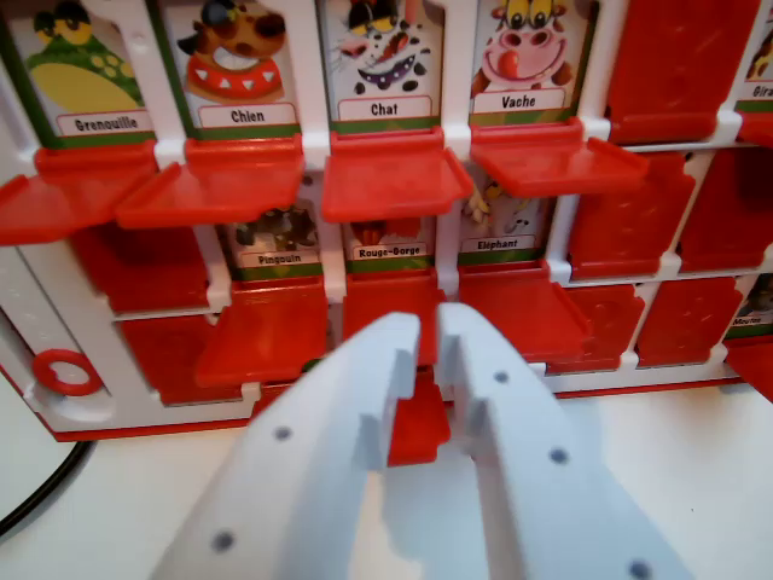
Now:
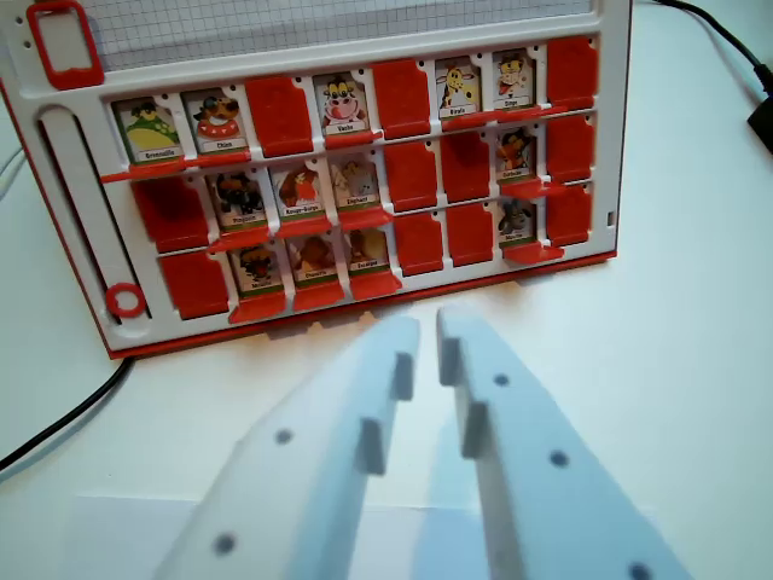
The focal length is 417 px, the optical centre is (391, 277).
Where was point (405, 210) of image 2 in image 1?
[590, 280]
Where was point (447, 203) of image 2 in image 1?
[675, 274]
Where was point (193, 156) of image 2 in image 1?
[177, 143]
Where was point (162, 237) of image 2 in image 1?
[120, 290]
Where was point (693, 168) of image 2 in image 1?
out of view
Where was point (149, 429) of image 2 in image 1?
[118, 553]
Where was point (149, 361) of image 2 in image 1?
[119, 440]
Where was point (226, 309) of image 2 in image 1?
[240, 396]
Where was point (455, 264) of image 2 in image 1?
[642, 364]
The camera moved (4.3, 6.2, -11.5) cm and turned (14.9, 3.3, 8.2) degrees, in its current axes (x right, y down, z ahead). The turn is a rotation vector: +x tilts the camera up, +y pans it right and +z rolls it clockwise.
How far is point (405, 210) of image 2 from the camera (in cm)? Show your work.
Match in image 1: (590, 280)
Lens distortion: small
With the camera's turn undone = (590, 280) rotated by (-14.9, -3.3, -8.2) degrees = (572, 362)
Parallax in x = 572 - 405 = 167 px
Pixels from centre = 572 - 391 = 181 px
Depth = (focal length × move right - pixels from centre × move ahead) / parallax = (417 × 4.3 - 181 × (-11.5)) / 167 = (1793.1 - (-2081.5)) / 167 = 3874.6 / 167 = 23.2 cm
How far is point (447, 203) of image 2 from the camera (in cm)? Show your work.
Match in image 1: (675, 274)
Lens distortion: small
With the camera's turn undone = (675, 274) rotated by (-14.9, -3.3, -8.2) degrees = (651, 344)
Parallax in x = 651 - 447 = 204 px
Pixels from centre = 651 - 391 = 260 px
Depth = (focal length × move right - pixels from centre × move ahead) / parallax = (417 × 4.3 - 260 × (-11.5)) / 204 = (1793.1 - (-2990)) / 204 = 4783.1 / 204 = 23.4 cm
